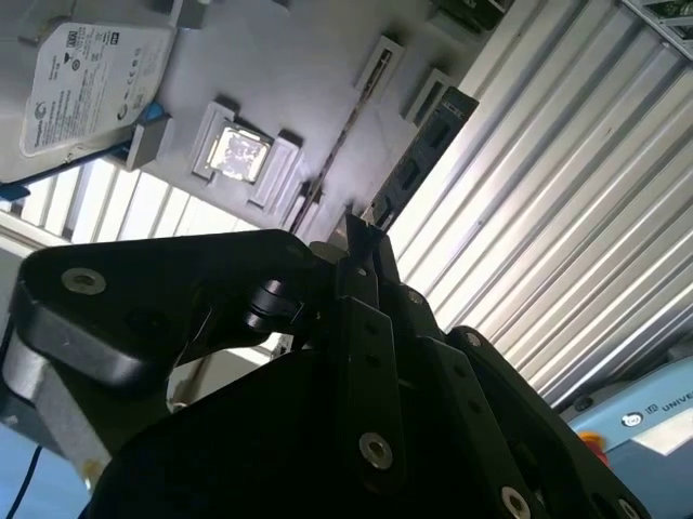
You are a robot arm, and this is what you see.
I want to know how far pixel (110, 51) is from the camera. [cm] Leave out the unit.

20.3

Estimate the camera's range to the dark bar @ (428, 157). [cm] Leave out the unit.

13.7

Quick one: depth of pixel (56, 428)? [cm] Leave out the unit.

6.8

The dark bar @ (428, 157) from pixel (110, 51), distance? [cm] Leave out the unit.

16.8

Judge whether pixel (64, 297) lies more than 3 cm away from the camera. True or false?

true

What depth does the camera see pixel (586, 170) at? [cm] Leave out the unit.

30.3

